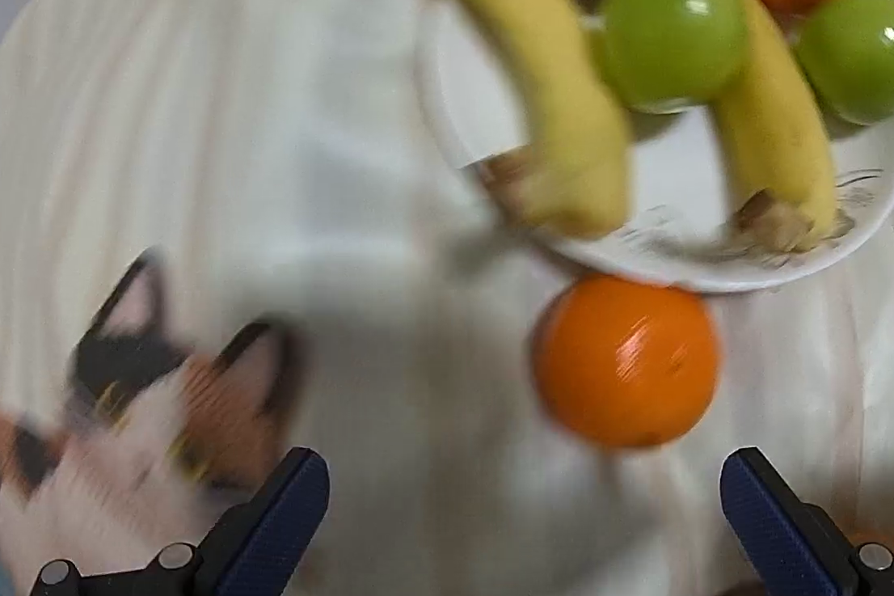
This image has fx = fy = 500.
Q1. Taking the loose orange at [628, 361] as the reference point, is the white plate at [875, 212] to the right or to the left in the picture?
A1. right

Q2. Would the loose orange at [628, 361] be too wide for fingers opened to 10 cm?
A2. no

Q3. What vertical direction in the picture is the white plate at [875, 212] from the loose orange at [628, 361], up or down?
A3. up

